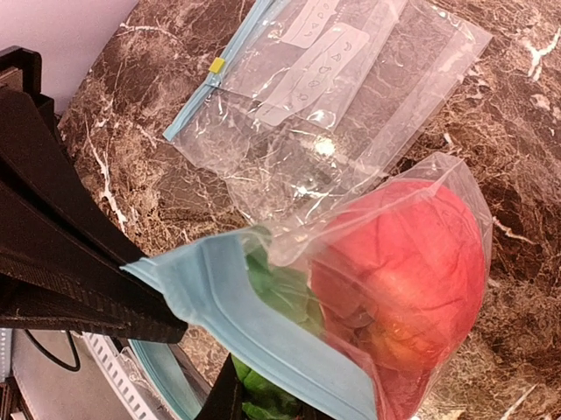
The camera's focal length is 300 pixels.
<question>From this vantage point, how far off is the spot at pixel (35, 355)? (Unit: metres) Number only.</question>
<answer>0.354</answer>
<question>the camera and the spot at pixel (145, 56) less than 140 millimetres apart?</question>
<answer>no</answer>
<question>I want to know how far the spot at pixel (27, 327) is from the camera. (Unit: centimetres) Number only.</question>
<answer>6.8</answer>
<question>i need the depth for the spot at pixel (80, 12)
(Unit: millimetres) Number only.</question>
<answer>311</answer>
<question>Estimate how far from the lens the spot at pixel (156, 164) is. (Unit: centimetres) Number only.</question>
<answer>26.7</answer>
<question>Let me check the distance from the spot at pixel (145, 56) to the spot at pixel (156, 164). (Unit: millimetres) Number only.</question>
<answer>153</answer>
